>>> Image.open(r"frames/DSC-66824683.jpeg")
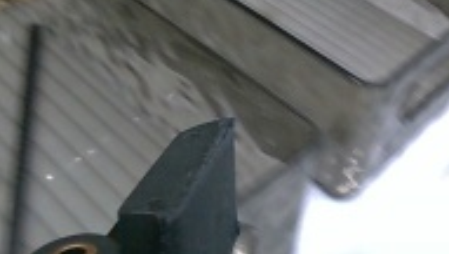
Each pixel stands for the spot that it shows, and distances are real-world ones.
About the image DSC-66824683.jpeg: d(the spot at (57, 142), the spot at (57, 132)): 6 millimetres.
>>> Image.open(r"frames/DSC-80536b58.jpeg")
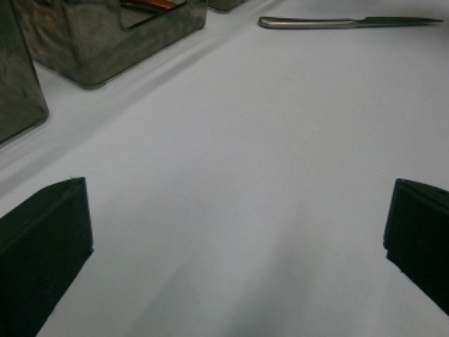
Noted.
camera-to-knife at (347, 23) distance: 335 millimetres.
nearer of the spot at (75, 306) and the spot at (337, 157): The spot at (75, 306).
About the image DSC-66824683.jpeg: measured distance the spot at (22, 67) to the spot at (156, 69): 102 millimetres.
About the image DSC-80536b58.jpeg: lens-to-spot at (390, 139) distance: 220 millimetres.
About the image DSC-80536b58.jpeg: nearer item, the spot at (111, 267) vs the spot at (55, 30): The spot at (111, 267).
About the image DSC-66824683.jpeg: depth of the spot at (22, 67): 308 millimetres.
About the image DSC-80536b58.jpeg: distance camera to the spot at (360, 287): 145 millimetres.
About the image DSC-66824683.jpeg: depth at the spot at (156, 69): 245 millimetres.
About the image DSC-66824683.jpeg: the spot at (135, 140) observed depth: 271 millimetres.
